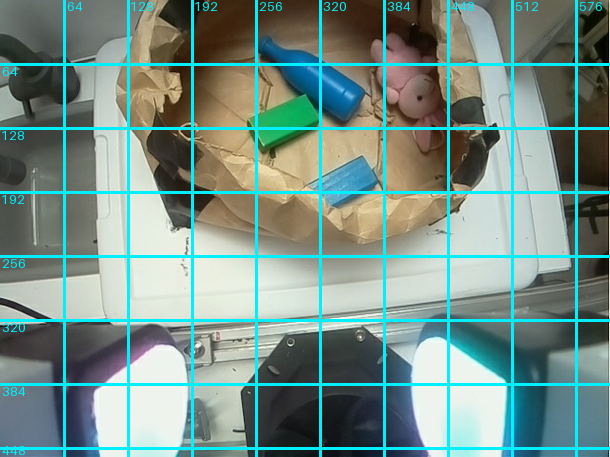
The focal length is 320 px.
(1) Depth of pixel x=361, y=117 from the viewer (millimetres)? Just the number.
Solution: 308
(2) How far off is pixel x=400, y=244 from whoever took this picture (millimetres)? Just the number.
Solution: 311
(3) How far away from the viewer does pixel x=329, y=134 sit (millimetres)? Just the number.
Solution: 307
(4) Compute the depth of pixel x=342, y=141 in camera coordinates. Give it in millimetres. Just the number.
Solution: 306
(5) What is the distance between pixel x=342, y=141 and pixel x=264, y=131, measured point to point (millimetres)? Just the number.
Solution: 76
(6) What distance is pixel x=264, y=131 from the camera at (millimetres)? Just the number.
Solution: 295
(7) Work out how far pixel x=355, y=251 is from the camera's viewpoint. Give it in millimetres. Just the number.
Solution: 310
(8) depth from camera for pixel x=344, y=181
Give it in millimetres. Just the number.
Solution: 287
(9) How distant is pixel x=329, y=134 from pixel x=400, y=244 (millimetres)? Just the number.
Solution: 129
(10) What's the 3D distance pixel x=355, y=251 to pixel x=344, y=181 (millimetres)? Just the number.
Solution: 71
